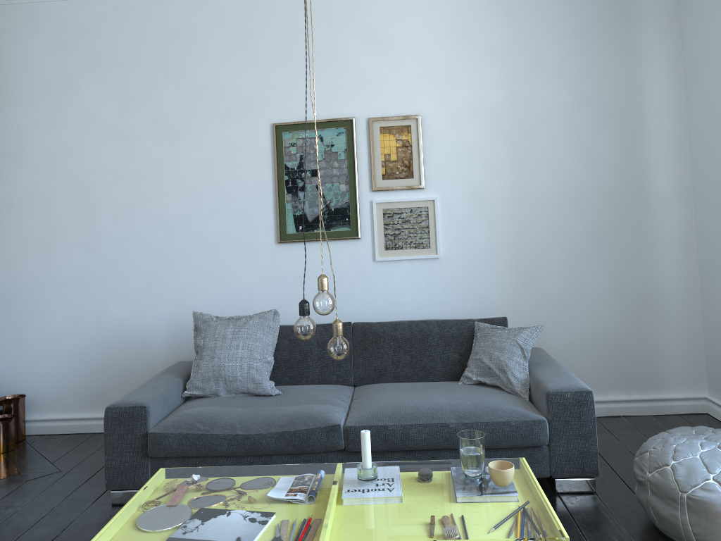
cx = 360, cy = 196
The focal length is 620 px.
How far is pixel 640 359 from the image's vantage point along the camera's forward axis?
13.2ft

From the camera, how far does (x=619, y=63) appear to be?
162 inches

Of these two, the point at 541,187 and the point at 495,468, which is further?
the point at 541,187

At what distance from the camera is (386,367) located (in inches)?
144

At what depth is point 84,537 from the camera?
2710mm

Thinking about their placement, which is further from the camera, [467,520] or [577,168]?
[467,520]

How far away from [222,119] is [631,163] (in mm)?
2750

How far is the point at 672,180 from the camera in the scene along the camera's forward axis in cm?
407

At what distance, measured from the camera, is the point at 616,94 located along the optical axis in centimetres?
411

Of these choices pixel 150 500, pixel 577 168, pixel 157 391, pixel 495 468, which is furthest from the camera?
pixel 150 500

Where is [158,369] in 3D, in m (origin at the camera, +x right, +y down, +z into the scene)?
(-1.37, 1.17, 4.19)

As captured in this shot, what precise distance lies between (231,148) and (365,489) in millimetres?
8875

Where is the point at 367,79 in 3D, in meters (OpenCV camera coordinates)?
(0.05, -0.80, 4.21)

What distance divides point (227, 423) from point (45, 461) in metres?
1.44

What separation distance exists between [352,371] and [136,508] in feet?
27.5

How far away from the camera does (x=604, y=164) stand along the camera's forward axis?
4095mm

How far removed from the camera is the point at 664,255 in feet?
13.3

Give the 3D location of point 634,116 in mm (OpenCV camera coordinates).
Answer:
(1814, -529, 4102)

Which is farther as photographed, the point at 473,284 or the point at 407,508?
the point at 407,508

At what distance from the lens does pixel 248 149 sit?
13.9 feet

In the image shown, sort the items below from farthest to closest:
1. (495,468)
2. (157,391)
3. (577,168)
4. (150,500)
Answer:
1. (150,500)
2. (577,168)
3. (157,391)
4. (495,468)

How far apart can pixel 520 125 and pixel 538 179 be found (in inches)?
14.8

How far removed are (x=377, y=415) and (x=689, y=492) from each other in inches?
52.9
